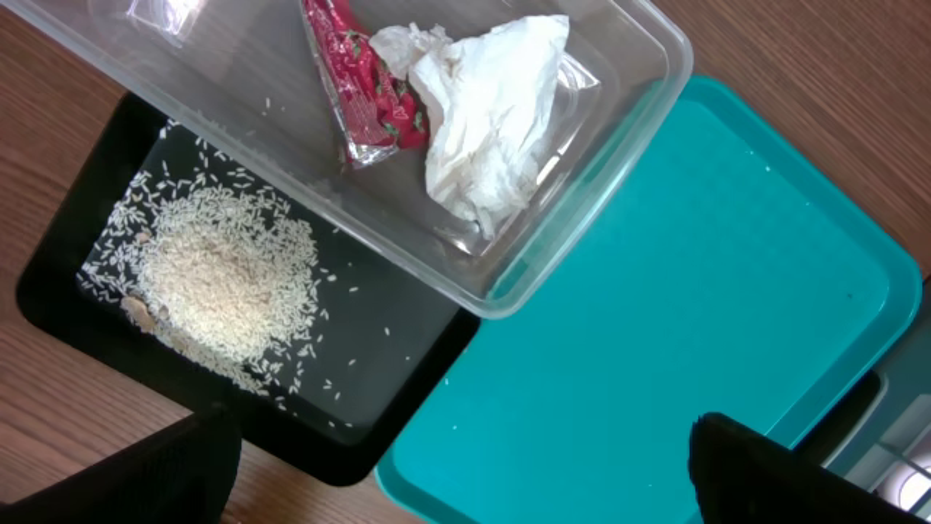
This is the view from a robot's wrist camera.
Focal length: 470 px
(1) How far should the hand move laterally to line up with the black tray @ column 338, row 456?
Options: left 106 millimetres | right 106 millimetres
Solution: left 106 millimetres
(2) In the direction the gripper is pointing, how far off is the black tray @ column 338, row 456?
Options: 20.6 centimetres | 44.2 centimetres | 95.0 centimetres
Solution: 20.6 centimetres
